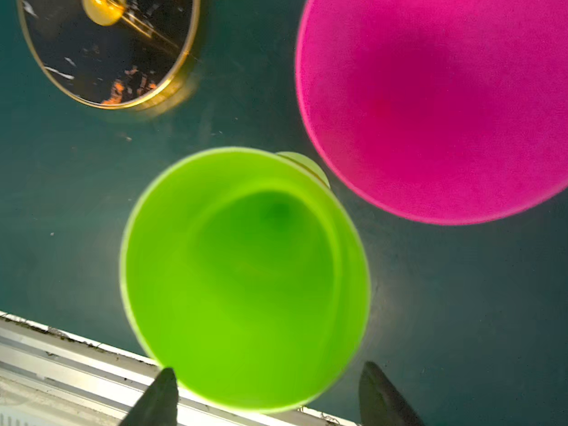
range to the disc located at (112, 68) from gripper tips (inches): 10
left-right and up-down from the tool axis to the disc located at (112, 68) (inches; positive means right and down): -5, -3
